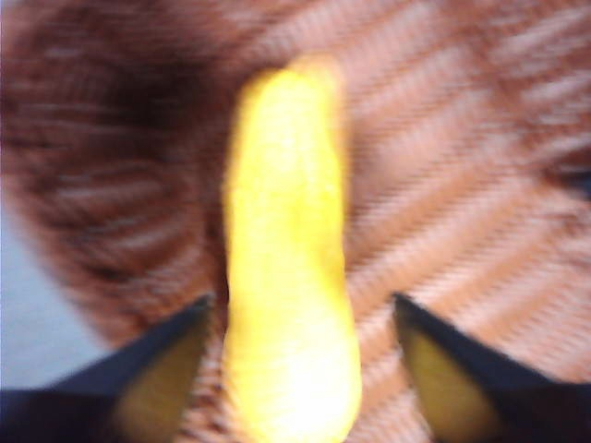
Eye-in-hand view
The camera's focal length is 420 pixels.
### Less than 10 cm from the camera: is that where point [282, 229] is?
A: No
B: Yes
A

### What's the range from the camera to point [344, 241]?
A: 10.3 cm
B: 2.6 cm
C: 20.6 cm
D: 5.1 cm
C

### Need to know the nearer one: point [183, 366] or point [279, 168].
A: point [279, 168]
B: point [183, 366]
B

### How far off is point [262, 136] from whoever took this picture?
A: 7.0 cm
B: 4.4 cm
C: 17.5 cm
D: 11.1 cm
C

### How far back from the lens is point [285, 400]?
A: 9.6 cm
B: 16.4 cm
B

### Camera distance of point [175, 150]?
A: 10.0 cm
B: 71.3 cm
C: 37.0 cm
D: 19.2 cm
D

### how far away is point [262, 136] from point [279, 168]
1.6 cm

